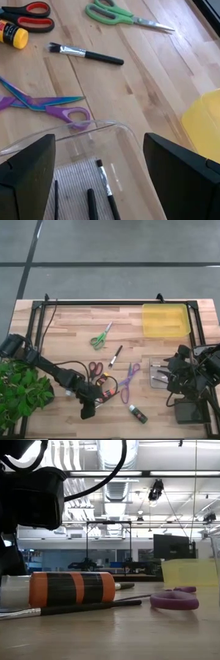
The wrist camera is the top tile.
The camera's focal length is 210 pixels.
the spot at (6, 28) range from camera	32.7 cm
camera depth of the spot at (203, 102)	35.1 cm
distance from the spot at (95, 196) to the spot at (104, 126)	10.5 cm
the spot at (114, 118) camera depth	35.2 cm
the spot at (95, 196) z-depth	29.2 cm
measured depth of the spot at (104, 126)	34.1 cm
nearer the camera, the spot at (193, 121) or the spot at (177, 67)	the spot at (193, 121)
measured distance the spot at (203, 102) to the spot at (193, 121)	3.3 cm
